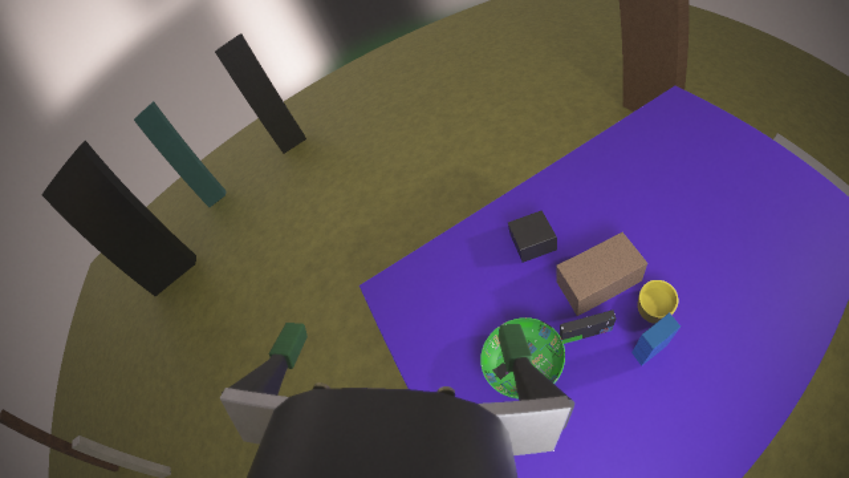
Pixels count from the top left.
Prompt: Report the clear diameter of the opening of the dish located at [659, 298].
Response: Around 5.9 centimetres.

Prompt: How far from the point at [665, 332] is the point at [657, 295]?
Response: Around 11.4 centimetres.

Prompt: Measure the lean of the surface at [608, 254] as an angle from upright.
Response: Around 90 degrees.

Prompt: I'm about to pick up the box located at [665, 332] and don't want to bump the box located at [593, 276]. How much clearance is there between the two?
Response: Around 8.8 centimetres.

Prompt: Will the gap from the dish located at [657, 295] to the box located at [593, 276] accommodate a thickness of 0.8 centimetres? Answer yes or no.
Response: Yes.

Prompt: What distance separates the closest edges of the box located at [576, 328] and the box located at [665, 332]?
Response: Around 4.7 centimetres.

